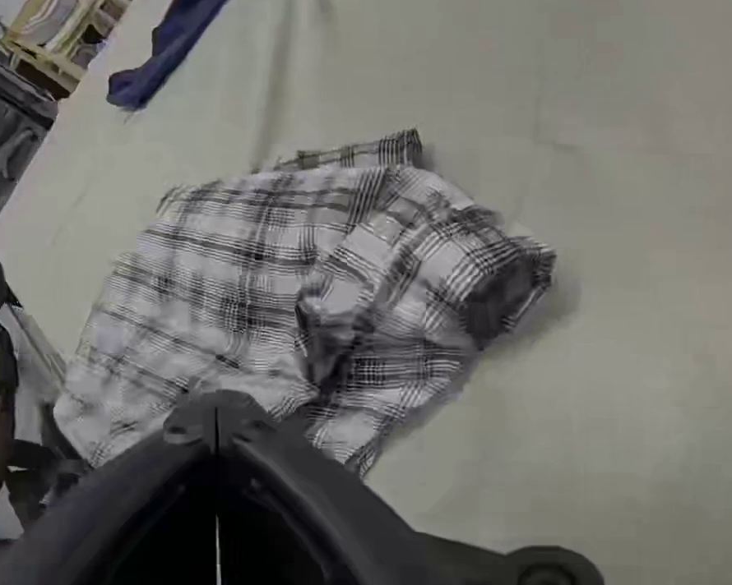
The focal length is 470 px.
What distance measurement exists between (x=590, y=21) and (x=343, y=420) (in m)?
0.300

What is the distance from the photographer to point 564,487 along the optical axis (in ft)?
0.669

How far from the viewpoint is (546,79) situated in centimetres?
27.9

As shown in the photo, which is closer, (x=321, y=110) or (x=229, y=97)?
(x=321, y=110)

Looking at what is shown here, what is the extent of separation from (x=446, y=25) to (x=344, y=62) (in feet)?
0.333

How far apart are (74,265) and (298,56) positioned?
0.381 m

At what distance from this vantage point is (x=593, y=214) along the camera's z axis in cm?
24.0

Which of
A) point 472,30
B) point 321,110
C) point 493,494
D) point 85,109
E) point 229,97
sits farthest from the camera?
point 85,109

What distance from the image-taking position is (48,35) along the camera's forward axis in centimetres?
173.5

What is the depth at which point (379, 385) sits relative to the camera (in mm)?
256

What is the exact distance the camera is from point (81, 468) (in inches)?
37.19

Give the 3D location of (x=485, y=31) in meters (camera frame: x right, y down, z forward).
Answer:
(0.102, -0.187, 0.316)

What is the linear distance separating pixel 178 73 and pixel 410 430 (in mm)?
563

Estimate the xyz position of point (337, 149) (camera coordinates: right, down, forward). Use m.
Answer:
(-0.019, -0.104, 0.335)

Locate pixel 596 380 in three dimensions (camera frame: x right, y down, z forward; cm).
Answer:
(11.3, 4.5, 21.4)

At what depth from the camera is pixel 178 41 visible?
57.8 centimetres

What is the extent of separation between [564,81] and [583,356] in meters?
0.169

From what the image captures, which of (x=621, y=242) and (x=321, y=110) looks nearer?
(x=621, y=242)

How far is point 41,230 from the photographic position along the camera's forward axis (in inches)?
24.48

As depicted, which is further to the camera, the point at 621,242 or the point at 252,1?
the point at 252,1

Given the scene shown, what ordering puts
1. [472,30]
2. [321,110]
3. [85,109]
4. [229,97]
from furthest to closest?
[85,109] → [229,97] → [321,110] → [472,30]

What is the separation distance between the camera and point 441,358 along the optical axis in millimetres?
244

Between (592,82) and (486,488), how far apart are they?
0.774ft
